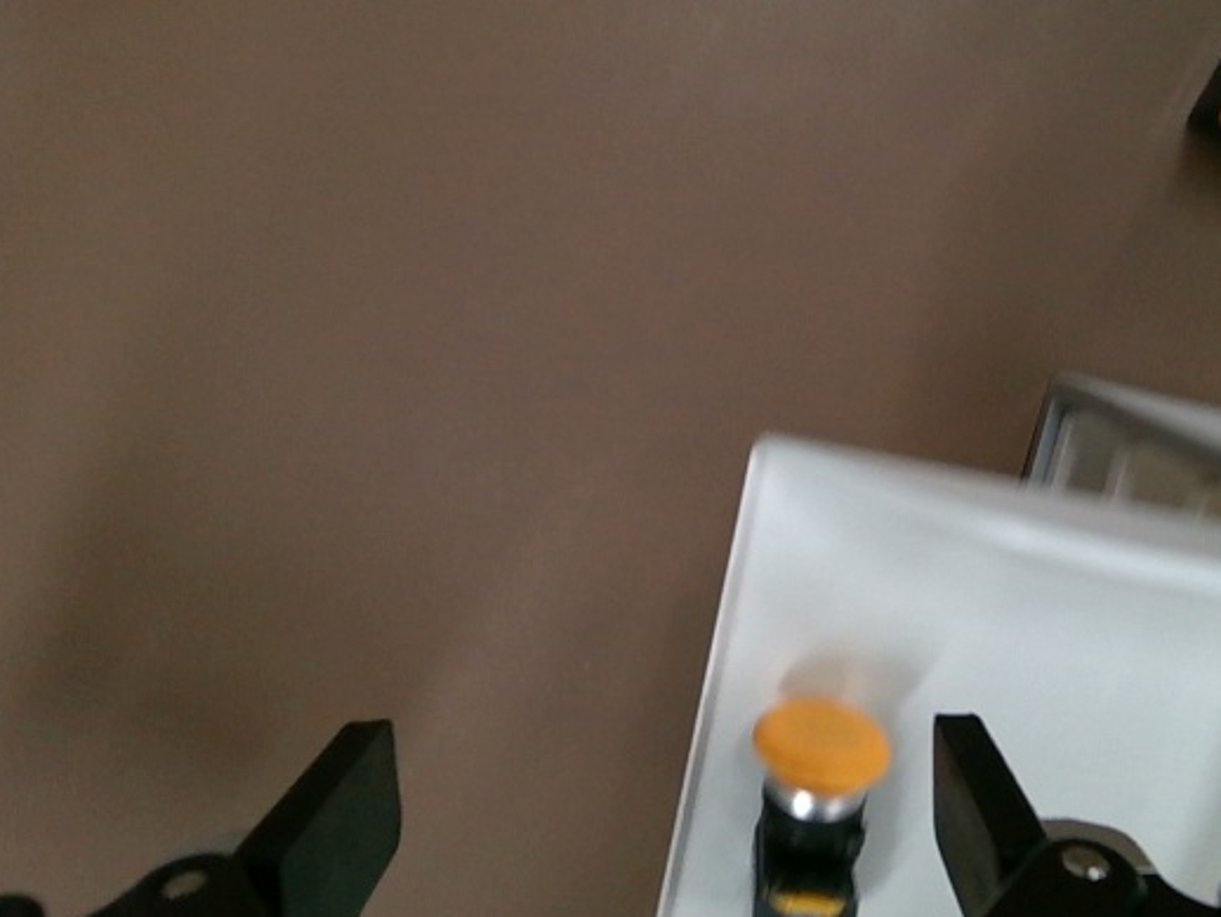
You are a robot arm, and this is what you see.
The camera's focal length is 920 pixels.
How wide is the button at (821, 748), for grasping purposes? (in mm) I'd estimate 27 mm.
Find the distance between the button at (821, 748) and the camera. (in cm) 25.8 cm or so.
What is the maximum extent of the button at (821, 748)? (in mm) Looks like 39 mm.
